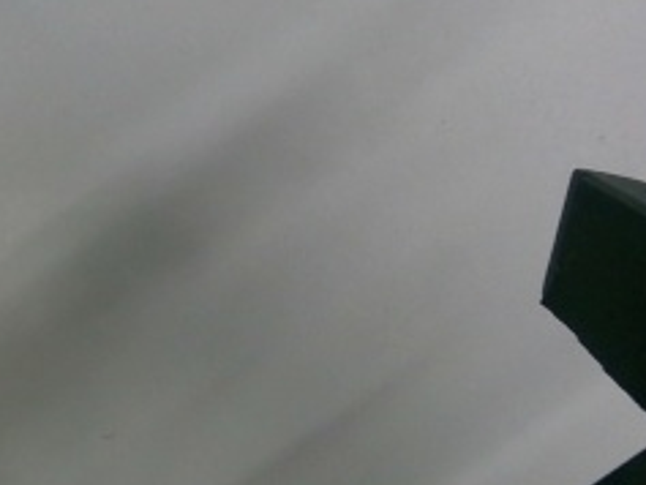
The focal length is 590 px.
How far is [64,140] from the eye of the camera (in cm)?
12.3

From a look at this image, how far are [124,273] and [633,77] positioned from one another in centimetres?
13.8

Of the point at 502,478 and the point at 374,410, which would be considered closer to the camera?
the point at 374,410

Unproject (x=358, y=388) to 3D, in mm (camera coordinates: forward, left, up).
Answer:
(166, -9, -40)

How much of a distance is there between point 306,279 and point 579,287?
71 millimetres

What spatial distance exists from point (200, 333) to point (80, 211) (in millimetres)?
43

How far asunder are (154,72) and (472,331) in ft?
0.359

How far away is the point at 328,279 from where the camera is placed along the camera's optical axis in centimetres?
15.3

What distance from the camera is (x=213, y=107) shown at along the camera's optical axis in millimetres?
131

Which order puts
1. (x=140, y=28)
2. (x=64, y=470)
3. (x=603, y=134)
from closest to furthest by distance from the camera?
(x=140, y=28), (x=64, y=470), (x=603, y=134)

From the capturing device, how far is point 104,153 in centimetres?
12.6

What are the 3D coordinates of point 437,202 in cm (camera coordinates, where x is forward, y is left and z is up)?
(15.7, -2.8, 1.0)

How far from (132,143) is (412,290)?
8.2 cm

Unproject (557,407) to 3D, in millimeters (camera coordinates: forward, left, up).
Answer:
(190, -68, -49)

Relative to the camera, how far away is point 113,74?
12.2 centimetres

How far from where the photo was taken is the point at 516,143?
6.25 inches

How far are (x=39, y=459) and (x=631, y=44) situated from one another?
18.3 centimetres

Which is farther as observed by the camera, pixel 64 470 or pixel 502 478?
pixel 502 478

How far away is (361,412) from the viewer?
16.9 cm

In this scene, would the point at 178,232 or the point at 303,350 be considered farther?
the point at 303,350

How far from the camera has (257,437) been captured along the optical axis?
0.161 m

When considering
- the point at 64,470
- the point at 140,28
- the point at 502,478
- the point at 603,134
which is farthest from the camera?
the point at 502,478

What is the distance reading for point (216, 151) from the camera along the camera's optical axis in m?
0.134
